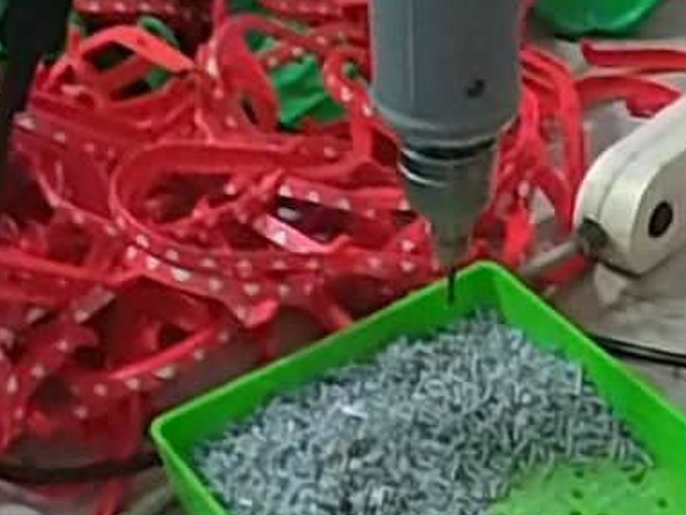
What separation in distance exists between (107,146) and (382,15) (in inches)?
9.82

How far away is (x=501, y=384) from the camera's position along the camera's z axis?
480 millimetres

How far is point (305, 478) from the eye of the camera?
44.1 cm

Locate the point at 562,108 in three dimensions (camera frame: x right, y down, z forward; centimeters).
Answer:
(10.3, -7.0, 61.8)

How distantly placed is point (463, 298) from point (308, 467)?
0.357ft

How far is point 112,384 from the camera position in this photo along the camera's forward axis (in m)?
0.492

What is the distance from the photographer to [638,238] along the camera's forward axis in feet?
1.810

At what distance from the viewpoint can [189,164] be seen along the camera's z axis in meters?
0.538

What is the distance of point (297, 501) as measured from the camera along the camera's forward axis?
1.427 ft

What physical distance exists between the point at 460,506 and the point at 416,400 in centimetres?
4.6

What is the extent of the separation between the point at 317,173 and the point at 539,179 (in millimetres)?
102

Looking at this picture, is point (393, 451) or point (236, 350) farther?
point (236, 350)

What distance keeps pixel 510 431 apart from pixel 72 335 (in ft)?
0.529

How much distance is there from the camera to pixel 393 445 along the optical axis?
45.4 cm

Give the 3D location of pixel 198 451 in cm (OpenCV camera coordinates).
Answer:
(-4.9, 6.7, 46.7)

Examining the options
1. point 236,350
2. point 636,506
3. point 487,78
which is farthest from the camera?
point 236,350

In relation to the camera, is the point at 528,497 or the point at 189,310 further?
the point at 189,310

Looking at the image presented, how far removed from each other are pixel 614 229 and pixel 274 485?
0.632 ft

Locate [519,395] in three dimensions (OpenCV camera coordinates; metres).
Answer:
(0.064, 0.050, 0.475)

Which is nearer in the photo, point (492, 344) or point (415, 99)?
point (415, 99)

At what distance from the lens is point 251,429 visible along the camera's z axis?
18.62 inches

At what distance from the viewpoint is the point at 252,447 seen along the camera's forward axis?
46.5 centimetres

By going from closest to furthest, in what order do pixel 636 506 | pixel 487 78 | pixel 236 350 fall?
pixel 487 78 < pixel 636 506 < pixel 236 350
